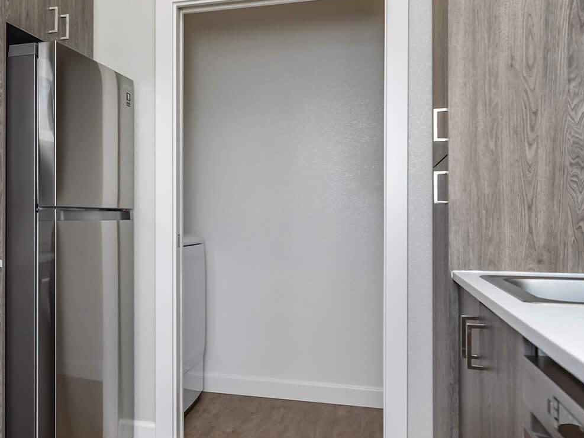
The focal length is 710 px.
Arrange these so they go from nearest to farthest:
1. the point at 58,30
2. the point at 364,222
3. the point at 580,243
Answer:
the point at 580,243, the point at 58,30, the point at 364,222

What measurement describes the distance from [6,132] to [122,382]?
122 cm

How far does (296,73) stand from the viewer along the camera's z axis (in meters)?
4.22

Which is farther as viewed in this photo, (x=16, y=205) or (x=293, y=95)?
(x=293, y=95)

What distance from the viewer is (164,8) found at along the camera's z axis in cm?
315

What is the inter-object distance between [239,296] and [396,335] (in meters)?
1.50

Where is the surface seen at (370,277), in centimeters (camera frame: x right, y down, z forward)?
(41, 33, 415)

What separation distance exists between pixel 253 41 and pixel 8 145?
2153 millimetres

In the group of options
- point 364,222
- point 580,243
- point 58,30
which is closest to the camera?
point 580,243

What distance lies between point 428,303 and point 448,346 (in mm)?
485

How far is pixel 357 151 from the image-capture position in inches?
164

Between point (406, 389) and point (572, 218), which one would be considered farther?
point (406, 389)

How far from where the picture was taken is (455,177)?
235 cm

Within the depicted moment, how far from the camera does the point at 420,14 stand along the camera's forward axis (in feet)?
9.81

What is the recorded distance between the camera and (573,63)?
2330mm

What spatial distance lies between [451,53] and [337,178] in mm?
1852

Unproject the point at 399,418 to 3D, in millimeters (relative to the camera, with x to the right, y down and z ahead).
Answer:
(399, 794, 2968)

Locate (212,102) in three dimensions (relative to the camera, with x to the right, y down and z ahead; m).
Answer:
(-0.50, -0.71, 4.33)

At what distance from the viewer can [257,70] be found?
426 centimetres

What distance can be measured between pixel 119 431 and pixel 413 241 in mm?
1458

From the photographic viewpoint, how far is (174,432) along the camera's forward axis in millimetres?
3157

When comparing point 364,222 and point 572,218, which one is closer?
point 572,218

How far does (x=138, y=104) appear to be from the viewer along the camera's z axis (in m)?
3.14
